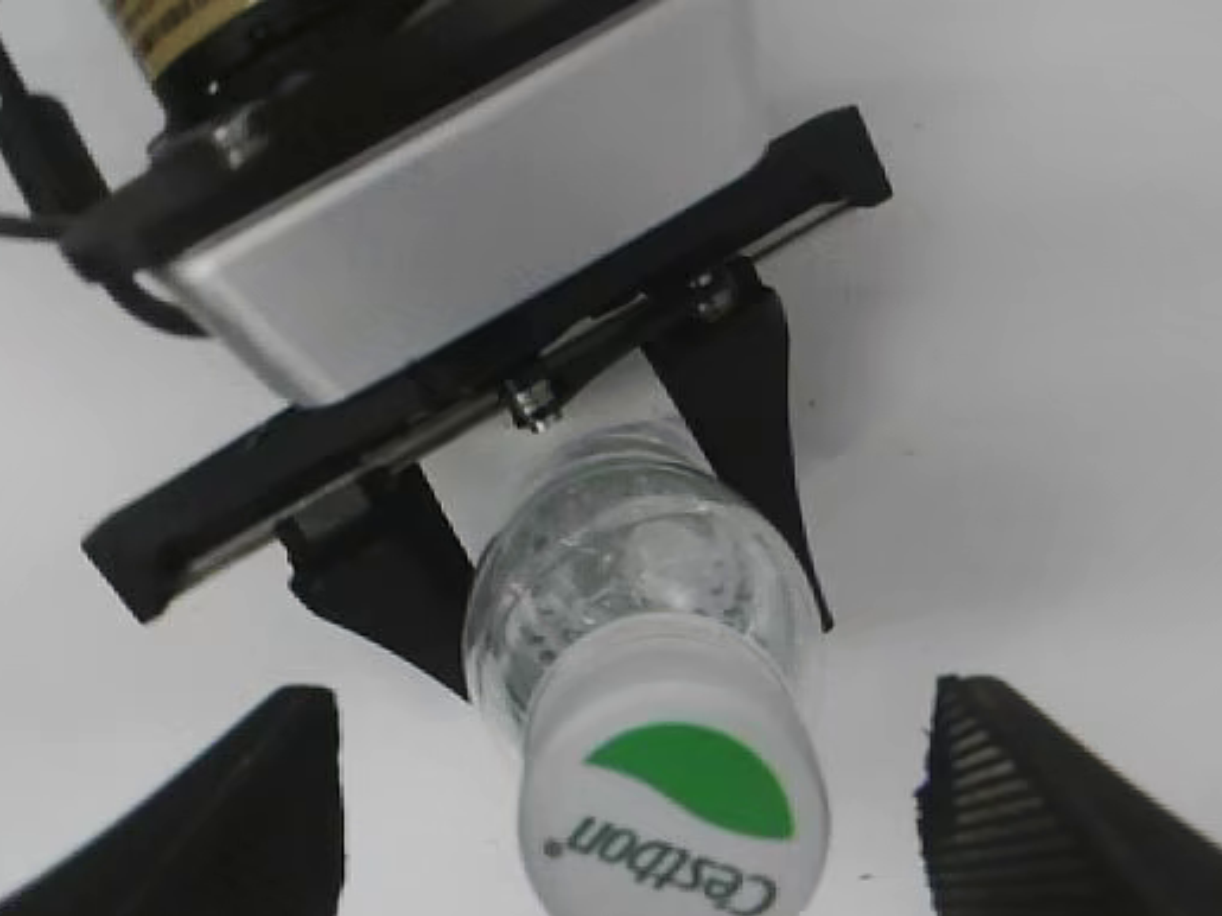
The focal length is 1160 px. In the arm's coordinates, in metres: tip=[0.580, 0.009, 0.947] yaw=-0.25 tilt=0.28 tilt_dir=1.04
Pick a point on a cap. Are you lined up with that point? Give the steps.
Cap: pixel (672, 827)
Going straight down, the gripper lands at: (641, 770)
Offset right in the image ~ 0.001 m
Offset up in the image ~ 0.000 m
Image right, in the arm's axes = (cos(yaw), sin(yaw)) = (cos(-0.25), sin(-0.25)) = (0.969, -0.247)
Image up, in the arm's axes = (-sin(yaw), cos(yaw)) = (0.247, 0.969)
Move = offset right * image right + offset up * image up = 0.001 * (0.969, -0.247) + 0.000 * (0.247, 0.969) = (0.001, 0.000) m
Goal = tip + move = (0.580, 0.009) + (0.001, 0.000) = (0.581, 0.009) m
Length of the move = sqrt(0.001**2 + 0.000**2) = 0.001 m
Lined up (within 0.02 m)? 0.001 < 0.02, so yes
